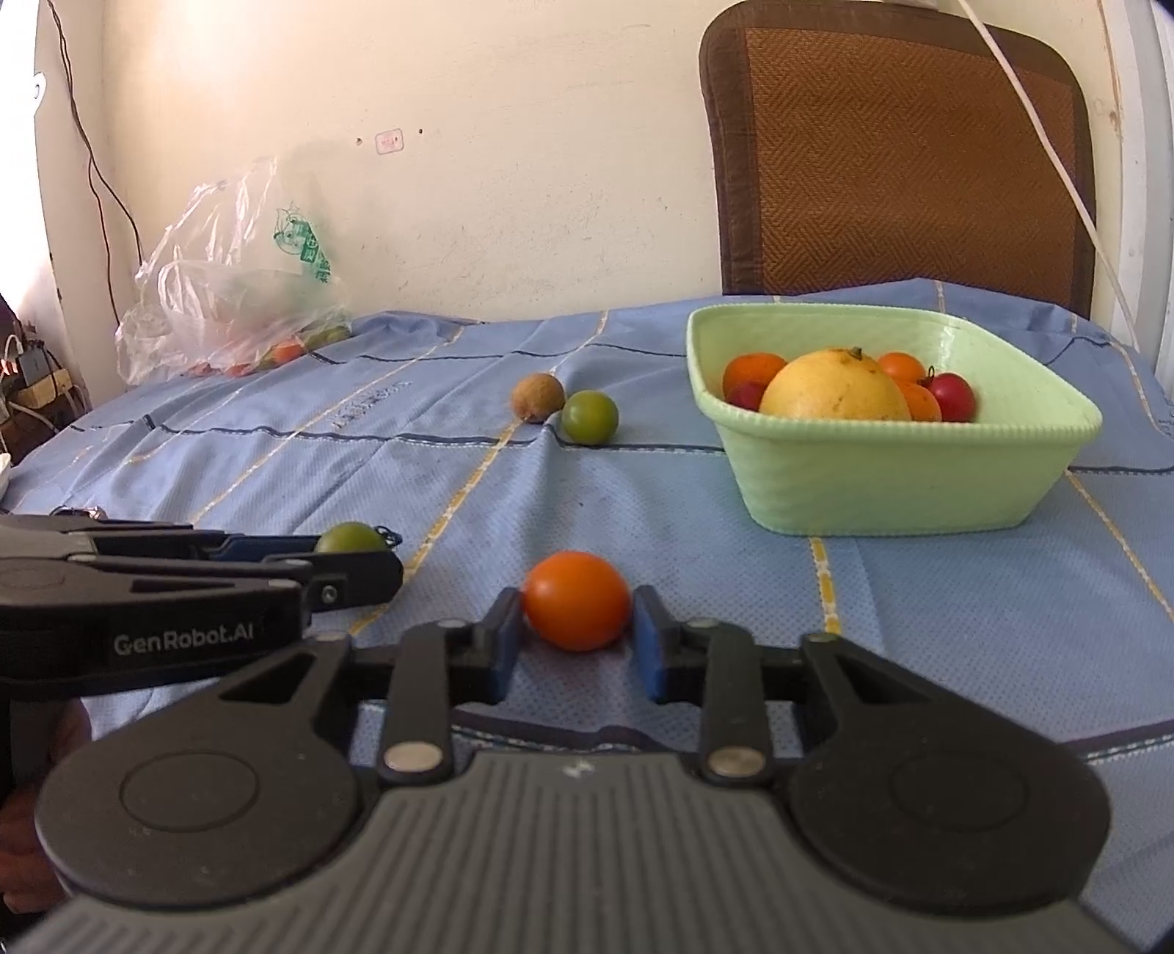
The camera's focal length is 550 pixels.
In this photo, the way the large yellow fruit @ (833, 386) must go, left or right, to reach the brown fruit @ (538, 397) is left.
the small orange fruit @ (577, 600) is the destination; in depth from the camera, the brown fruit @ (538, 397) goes closer
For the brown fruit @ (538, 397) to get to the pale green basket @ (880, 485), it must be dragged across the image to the right.
